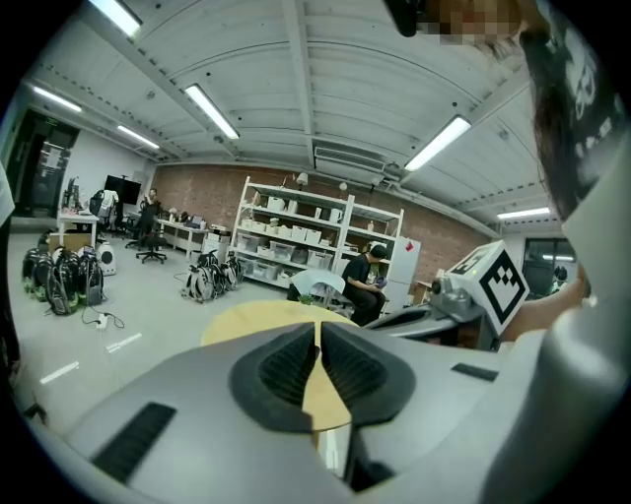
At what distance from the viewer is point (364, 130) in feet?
6.061

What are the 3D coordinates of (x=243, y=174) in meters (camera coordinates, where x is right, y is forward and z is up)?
(-1.742, 3.114, 1.800)

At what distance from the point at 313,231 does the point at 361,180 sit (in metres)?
1.537

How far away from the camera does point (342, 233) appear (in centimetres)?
246.5

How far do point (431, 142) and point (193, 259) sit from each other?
4530 mm

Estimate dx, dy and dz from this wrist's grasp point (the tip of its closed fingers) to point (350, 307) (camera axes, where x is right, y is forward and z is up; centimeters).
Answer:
(53.8, 214.3, -86.9)

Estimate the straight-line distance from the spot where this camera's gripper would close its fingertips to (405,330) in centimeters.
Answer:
8.5

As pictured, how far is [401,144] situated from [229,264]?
334.4cm

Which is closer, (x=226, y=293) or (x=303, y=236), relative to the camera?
(x=226, y=293)

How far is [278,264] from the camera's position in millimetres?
2684

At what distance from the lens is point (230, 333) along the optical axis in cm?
38.2

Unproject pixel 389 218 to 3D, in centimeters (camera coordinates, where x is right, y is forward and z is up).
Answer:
(142.1, 266.6, 62.0)

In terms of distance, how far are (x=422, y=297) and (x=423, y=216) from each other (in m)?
1.902

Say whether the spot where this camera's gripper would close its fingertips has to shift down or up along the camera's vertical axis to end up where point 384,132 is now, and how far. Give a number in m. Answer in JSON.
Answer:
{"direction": "up", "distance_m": 1.821}

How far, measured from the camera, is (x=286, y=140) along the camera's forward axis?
243.7 cm

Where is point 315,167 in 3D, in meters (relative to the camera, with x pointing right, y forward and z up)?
(-0.027, 2.942, 1.764)

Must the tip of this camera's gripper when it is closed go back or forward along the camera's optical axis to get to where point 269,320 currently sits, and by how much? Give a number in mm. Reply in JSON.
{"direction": "forward", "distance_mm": 410}

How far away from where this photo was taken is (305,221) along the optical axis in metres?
2.928

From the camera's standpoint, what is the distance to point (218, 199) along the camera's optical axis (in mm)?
3158

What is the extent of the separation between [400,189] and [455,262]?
8.204 feet

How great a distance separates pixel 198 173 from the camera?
3152mm

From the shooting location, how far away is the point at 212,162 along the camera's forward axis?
3.001 meters

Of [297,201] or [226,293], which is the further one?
[297,201]

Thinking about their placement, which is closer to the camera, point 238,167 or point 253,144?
point 253,144

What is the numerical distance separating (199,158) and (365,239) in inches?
186.89

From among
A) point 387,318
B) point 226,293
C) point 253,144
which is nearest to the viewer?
point 387,318

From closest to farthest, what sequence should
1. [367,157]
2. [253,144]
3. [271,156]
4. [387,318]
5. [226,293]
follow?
1. [387,318]
2. [226,293]
3. [367,157]
4. [253,144]
5. [271,156]
